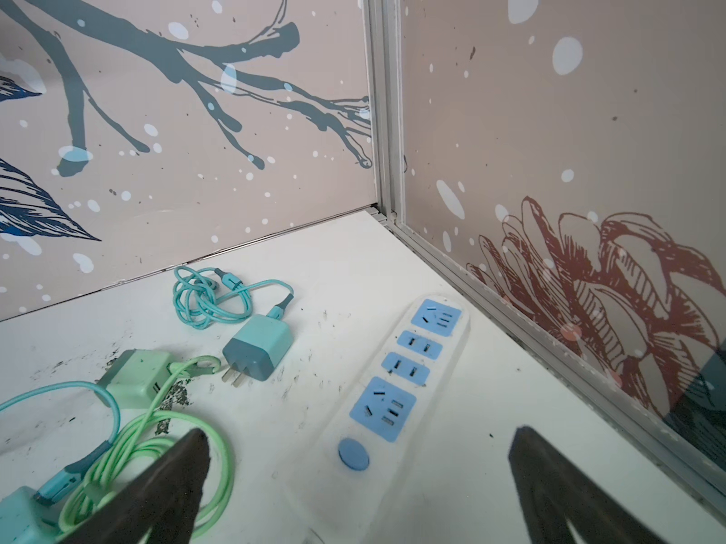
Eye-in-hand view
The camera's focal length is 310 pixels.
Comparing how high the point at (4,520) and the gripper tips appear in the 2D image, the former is lower.
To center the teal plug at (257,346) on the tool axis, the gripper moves 8.5 centimetres left and 8.5 centimetres down.
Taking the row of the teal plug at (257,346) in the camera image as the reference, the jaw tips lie below it.
